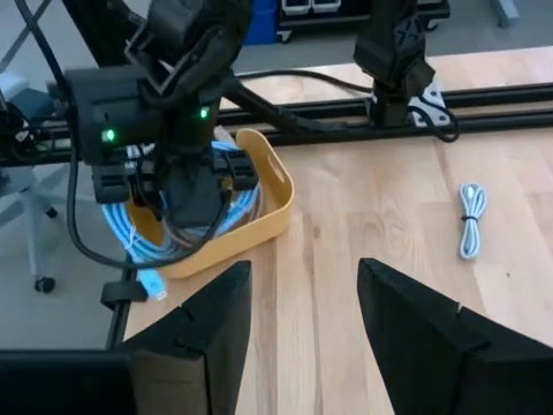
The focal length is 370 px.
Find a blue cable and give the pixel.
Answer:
(152, 283)

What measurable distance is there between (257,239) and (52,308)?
1.20m

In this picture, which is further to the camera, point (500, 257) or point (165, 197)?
point (500, 257)

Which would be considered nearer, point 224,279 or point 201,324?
point 201,324

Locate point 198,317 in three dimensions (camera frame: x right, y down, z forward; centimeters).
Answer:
(-1.4, 2.0, 6.8)

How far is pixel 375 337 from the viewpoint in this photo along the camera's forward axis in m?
0.09

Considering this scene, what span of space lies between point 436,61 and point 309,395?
574mm

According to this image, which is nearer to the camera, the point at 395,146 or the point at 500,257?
the point at 500,257

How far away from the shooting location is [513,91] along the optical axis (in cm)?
56.7

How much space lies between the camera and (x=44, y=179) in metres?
1.44

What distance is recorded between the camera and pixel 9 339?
1262 millimetres

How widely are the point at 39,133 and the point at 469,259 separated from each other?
67.6cm

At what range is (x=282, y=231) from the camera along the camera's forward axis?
0.50 meters

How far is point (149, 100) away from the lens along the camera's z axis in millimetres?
299

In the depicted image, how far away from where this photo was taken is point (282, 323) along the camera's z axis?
0.43 meters

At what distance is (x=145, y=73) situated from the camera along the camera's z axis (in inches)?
11.80

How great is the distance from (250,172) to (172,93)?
14.6 cm

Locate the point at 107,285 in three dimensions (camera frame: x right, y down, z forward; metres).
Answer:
(-0.215, 0.099, 0.464)
